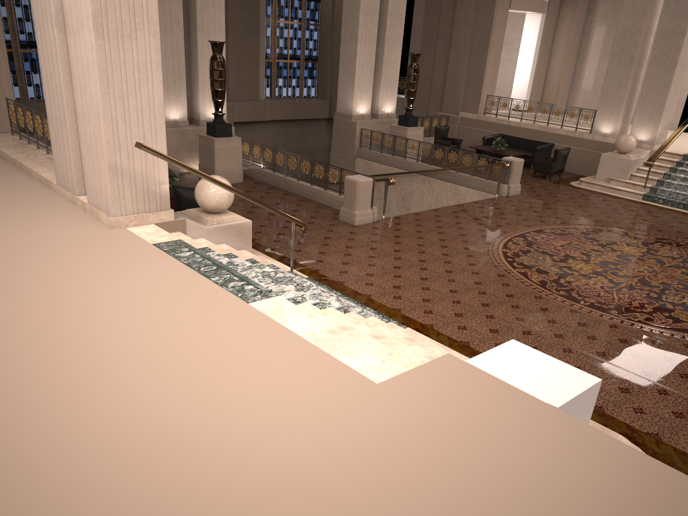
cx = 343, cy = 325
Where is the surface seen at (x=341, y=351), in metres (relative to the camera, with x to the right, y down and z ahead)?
(-0.02, 0.19, 4.37)

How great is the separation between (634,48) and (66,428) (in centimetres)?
1665

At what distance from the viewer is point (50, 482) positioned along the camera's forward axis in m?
2.95

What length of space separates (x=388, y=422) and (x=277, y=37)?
869 inches

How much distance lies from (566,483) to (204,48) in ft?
42.1

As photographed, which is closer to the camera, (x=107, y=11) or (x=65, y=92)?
(x=107, y=11)

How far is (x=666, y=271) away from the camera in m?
9.65

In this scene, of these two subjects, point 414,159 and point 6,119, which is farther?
point 414,159

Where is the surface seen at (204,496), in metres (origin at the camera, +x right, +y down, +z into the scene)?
(-0.69, 0.84, 2.93)

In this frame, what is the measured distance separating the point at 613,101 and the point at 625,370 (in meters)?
12.1

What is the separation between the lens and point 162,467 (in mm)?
3097

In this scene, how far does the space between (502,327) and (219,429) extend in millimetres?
4692

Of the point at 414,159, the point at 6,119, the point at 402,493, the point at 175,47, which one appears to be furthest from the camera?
the point at 414,159

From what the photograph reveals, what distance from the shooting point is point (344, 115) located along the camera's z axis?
1680 centimetres

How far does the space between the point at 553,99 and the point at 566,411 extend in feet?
68.4

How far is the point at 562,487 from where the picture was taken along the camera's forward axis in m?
3.18

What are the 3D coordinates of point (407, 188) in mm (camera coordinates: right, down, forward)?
(1681, -3639, 15667)

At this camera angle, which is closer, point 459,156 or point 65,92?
point 65,92

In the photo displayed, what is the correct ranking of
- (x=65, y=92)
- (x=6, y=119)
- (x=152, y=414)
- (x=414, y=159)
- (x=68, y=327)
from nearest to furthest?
(x=152, y=414) → (x=68, y=327) → (x=65, y=92) → (x=6, y=119) → (x=414, y=159)

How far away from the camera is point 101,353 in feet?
13.5

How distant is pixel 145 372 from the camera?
3926mm

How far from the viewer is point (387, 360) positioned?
14.1ft

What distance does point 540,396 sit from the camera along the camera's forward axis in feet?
14.1
